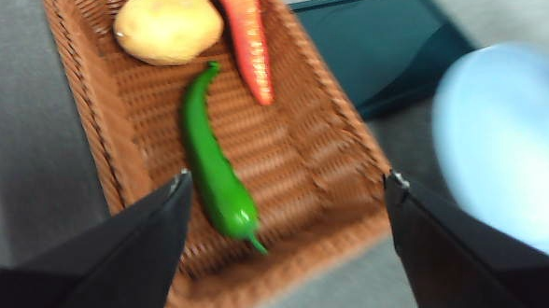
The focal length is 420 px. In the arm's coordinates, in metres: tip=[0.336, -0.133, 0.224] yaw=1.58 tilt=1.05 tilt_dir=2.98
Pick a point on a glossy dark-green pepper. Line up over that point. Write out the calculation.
Glossy dark-green pepper: at (213, 160)
Going straight down, the gripper lands at: (220, 297)
Offset right in the picture: about -0.012 m
Offset up in the picture: about 0.099 m
Picture right, in the arm's axes = (cos(yaw), sin(yaw)) = (cos(1.58), sin(1.58)) = (-0.009, 1.000)
Picture up, in the arm's axes = (-sin(yaw), cos(yaw)) = (-1.000, -0.009)
Move = offset right * picture right + offset up * picture up = -0.012 * (-0.009, 1.000) + 0.099 * (-1.000, -0.009) = (-0.099, -0.013) m
Target = tip + move = (0.336, -0.133) + (-0.099, -0.013) = (0.237, -0.146) m
Length of the move = sqrt((-0.099)^2 + (-0.013)^2) = 0.100 m
Lined up before moving (within 0.02 m)? 0.100 >= 0.02, so no
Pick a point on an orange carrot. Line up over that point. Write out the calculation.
Orange carrot: at (244, 25)
Going straight down, the gripper lands at: (220, 297)
Offset right in the picture: about -0.001 m
Offset up in the picture: about 0.223 m
Picture right, in the arm's axes = (cos(yaw), sin(yaw)) = (cos(1.58), sin(1.58)) = (-0.009, 1.000)
Picture up, in the arm's axes = (-sin(yaw), cos(yaw)) = (-1.000, -0.009)
Move = offset right * picture right + offset up * picture up = -0.001 * (-0.009, 1.000) + 0.223 * (-1.000, -0.009) = (-0.223, -0.003) m
Target = tip + move = (0.336, -0.133) + (-0.223, -0.003) = (0.113, -0.136) m
Length of the move = sqrt((-0.223)^2 + (-0.003)^2) = 0.223 m
Lined up before moving (within 0.02 m)? 0.223 >= 0.02, so no
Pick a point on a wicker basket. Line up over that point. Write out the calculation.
Wicker basket: at (88, 100)
Going straight down, the gripper lands at: (220, 297)
Offset right in the picture: about -0.101 m
Offset up in the picture: about 0.118 m
Picture right, in the arm's axes = (cos(yaw), sin(yaw)) = (cos(1.58), sin(1.58)) = (-0.009, 1.000)
Picture up, in the arm's axes = (-sin(yaw), cos(yaw)) = (-1.000, -0.009)
Move = offset right * picture right + offset up * picture up = -0.101 * (-0.009, 1.000) + 0.118 * (-1.000, -0.009) = (-0.117, -0.102) m
Target = tip + move = (0.336, -0.133) + (-0.117, -0.102) = (0.219, -0.235) m
Length of the move = sqrt((-0.117)^2 + (-0.102)^2) = 0.155 m
Lined up before moving (within 0.02 m)? 0.155 >= 0.02, so no
